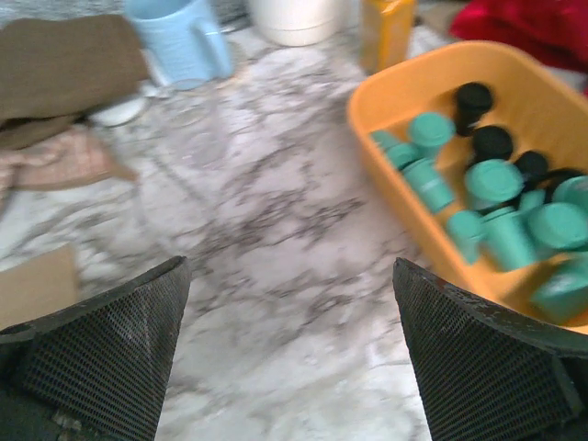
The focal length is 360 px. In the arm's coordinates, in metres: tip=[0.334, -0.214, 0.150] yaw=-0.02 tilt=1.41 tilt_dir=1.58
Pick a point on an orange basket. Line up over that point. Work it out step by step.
Orange basket: pixel (544, 114)
Where the gripper would land: (308, 341)
Offset right in the picture ~ 0.206 m
Offset up in the picture ~ 0.170 m
Picture right, in the arm's axes = (cos(yaw), sin(yaw)) = (cos(-0.02), sin(-0.02)) = (1.000, -0.020)
Picture up, in the arm's axes = (-sin(yaw), cos(yaw)) = (0.020, 1.000)
Move = offset right * picture right + offset up * picture up = 0.206 * (1.000, -0.020) + 0.170 * (0.020, 1.000) = (0.209, 0.166) m
Goal = tip + move = (0.334, -0.214) + (0.209, 0.166) = (0.543, -0.048) m
Length of the move = sqrt(0.209**2 + 0.166**2) = 0.267 m
Lined up before moving (within 0.02 m)? 0.267 >= 0.02, so no
